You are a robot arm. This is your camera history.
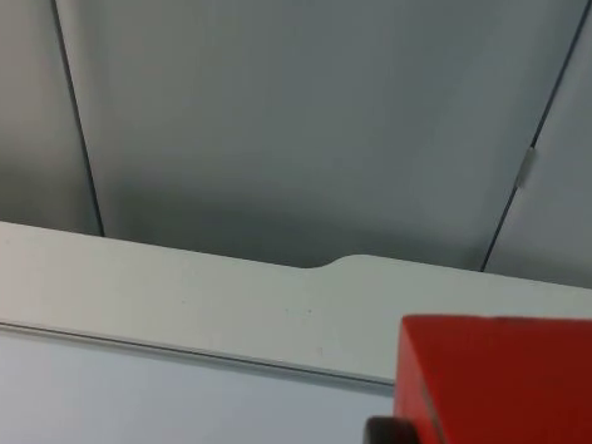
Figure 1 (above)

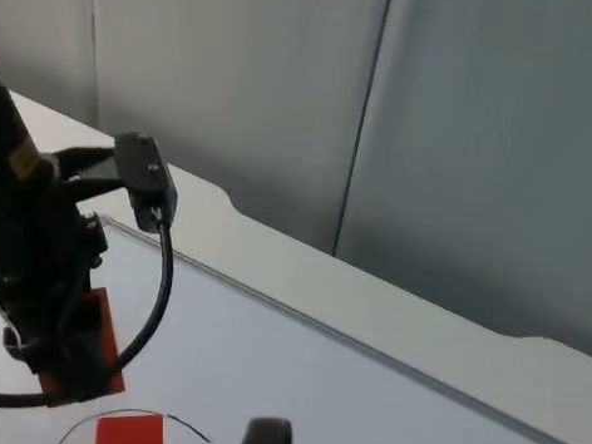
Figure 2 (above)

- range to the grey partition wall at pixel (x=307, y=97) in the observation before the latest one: 646 millimetres
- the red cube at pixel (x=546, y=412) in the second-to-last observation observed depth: 94 millimetres
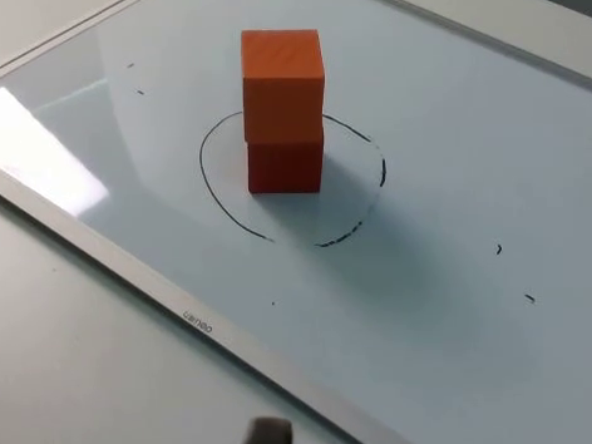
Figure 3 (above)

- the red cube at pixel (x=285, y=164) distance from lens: 512 millimetres
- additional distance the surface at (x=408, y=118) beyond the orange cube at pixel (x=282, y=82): 140 millimetres
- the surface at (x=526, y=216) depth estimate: 534 millimetres
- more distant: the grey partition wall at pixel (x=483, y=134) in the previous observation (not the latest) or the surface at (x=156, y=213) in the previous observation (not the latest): the grey partition wall at pixel (x=483, y=134) in the previous observation (not the latest)
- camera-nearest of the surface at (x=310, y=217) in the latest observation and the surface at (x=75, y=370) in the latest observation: the surface at (x=75, y=370) in the latest observation
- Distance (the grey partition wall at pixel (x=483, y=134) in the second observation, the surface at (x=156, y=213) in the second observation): 423 millimetres
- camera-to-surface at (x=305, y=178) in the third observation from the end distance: 716 millimetres
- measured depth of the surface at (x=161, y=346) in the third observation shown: 452 millimetres
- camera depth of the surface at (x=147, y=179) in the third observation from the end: 753 millimetres
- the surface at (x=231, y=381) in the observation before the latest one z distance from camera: 687 millimetres
